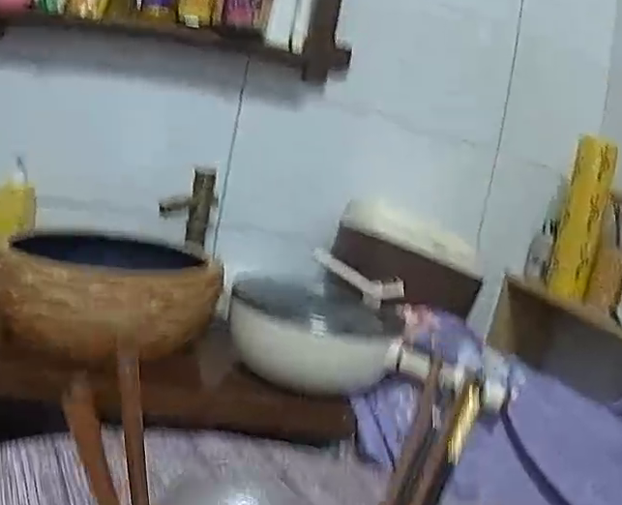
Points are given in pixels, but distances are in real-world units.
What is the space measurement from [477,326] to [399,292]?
0.556 m

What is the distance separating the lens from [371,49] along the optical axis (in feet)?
4.074

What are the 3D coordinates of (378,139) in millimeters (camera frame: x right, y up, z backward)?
(149, 248, -1281)

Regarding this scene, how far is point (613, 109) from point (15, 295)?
4.599 ft

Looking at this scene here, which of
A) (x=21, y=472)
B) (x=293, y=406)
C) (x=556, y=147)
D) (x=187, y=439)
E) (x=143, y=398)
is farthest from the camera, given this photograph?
(x=556, y=147)

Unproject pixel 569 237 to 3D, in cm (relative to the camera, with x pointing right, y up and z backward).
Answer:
(57.7, 5.6, -125.1)

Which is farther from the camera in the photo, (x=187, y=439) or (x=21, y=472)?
(x=187, y=439)

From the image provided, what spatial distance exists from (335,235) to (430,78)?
0.420 metres

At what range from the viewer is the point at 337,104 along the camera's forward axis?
1246mm

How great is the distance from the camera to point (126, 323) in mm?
792

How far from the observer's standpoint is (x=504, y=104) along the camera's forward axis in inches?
52.65

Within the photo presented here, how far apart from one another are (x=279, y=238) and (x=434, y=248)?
1.115ft

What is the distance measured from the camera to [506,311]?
140.9 cm

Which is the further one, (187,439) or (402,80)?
(402,80)

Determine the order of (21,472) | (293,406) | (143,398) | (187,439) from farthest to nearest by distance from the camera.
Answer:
(293,406) → (143,398) → (187,439) → (21,472)

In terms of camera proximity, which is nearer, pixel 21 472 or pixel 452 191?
pixel 21 472

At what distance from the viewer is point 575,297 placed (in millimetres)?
1242

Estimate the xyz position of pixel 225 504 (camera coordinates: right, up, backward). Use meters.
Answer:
(-0.016, -0.047, -0.105)

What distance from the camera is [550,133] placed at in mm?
1379

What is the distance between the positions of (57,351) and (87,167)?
473 mm

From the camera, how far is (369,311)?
94.3 cm

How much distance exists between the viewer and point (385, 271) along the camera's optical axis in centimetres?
106.6

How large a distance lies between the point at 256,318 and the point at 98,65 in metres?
0.642
